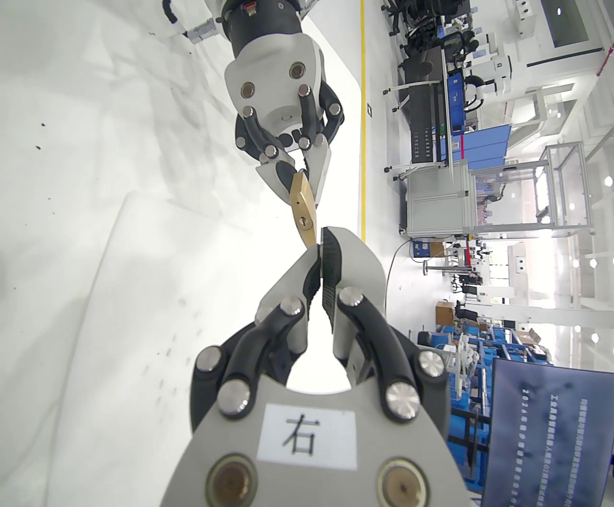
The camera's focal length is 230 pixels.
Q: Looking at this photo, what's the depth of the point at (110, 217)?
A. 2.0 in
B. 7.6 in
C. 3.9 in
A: B
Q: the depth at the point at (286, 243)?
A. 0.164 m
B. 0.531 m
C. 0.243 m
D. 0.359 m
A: D
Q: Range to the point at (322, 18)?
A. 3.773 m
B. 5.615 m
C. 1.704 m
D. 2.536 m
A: C
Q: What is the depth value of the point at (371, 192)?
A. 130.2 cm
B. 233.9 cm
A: B
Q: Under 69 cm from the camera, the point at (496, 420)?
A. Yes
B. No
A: B
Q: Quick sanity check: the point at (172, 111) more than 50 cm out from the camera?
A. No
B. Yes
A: A
